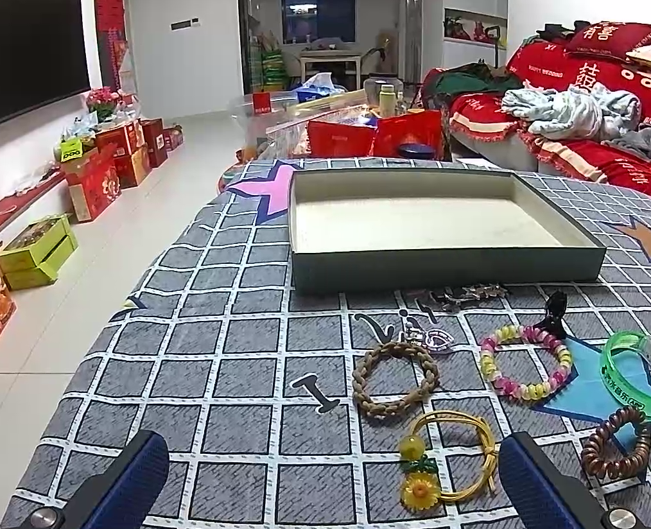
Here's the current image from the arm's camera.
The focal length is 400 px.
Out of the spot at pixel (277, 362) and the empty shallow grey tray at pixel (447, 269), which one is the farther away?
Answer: the empty shallow grey tray at pixel (447, 269)
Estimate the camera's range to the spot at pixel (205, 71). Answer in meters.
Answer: about 4.25m
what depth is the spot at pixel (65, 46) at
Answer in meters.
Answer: about 1.98m
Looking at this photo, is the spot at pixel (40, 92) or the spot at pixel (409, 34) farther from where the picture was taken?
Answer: the spot at pixel (409, 34)
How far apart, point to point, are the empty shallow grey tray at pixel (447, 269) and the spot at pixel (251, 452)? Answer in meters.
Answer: about 0.20m
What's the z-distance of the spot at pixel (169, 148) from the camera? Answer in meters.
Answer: about 3.11m
